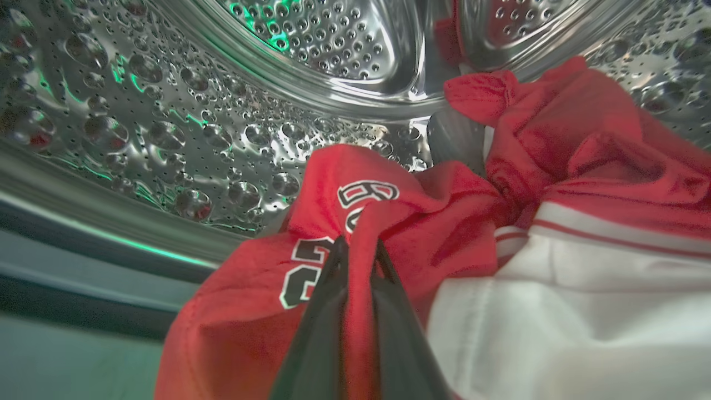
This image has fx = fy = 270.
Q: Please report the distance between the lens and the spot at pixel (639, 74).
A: That's 24 cm.
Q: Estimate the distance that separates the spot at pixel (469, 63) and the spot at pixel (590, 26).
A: Somewhere around 12 cm.
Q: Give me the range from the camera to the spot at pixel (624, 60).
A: Somewhere near 25 cm.
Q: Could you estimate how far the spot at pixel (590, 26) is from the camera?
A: Looks like 26 cm.
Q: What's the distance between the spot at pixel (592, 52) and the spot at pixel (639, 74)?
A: Close to 5 cm.
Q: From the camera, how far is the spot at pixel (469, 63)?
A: Depth: 30 cm.
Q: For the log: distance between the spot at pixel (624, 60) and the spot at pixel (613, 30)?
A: Looks like 3 cm.
